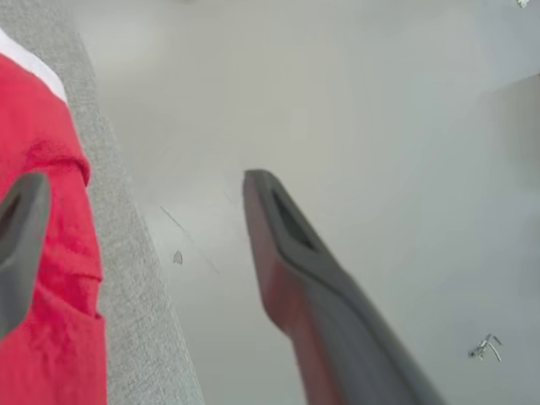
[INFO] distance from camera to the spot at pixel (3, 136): 7.1 in
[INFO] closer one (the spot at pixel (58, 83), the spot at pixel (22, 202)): the spot at pixel (22, 202)
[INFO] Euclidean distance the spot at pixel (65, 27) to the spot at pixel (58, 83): 1.4 in
